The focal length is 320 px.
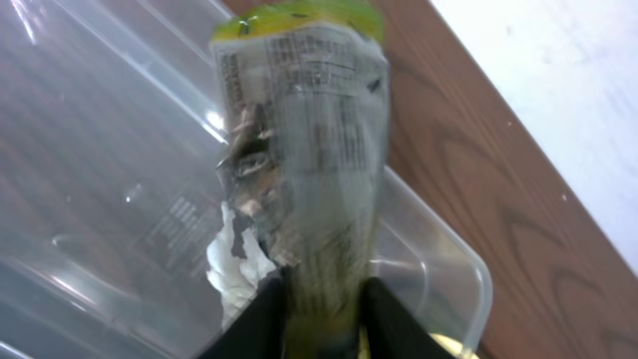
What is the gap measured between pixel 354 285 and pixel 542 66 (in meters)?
0.305

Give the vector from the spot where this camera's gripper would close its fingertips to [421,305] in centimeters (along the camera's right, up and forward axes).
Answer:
(8.1, -6.7, 16.3)

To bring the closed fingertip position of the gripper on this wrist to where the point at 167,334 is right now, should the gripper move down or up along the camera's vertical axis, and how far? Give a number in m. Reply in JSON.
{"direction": "down", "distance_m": 0.053}

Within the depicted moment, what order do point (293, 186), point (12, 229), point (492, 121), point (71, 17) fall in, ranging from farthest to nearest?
point (492, 121), point (71, 17), point (12, 229), point (293, 186)

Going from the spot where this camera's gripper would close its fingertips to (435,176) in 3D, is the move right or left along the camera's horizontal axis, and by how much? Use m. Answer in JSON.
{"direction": "right", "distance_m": 0.101}

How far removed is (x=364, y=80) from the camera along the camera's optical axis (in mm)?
89

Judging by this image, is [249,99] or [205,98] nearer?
[249,99]

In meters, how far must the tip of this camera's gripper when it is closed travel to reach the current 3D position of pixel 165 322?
0.130

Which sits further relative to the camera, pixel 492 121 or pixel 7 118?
pixel 492 121

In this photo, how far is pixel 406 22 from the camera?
29.5cm

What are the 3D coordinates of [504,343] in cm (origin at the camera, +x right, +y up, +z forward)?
(16.8, -15.0, 29.3)

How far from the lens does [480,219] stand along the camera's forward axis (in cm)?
30.1

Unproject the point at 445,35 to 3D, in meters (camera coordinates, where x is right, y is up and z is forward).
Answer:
(0.121, 0.142, 0.315)

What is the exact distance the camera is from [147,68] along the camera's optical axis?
198mm

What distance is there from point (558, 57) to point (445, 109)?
99 millimetres

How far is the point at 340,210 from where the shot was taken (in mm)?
83

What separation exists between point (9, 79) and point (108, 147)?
2.19 inches

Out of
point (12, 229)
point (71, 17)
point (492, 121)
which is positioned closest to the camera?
point (12, 229)

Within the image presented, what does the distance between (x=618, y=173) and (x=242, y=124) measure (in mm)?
389

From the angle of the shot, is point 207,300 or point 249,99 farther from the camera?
point 207,300

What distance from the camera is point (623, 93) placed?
0.264m

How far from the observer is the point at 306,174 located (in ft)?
0.269

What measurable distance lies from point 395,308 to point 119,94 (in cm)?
19.6

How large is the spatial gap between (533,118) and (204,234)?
0.329 m

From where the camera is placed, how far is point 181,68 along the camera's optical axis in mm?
206

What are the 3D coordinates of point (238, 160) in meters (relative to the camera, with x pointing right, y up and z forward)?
(-0.022, 0.005, 0.086)

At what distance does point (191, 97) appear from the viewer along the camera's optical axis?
206 mm
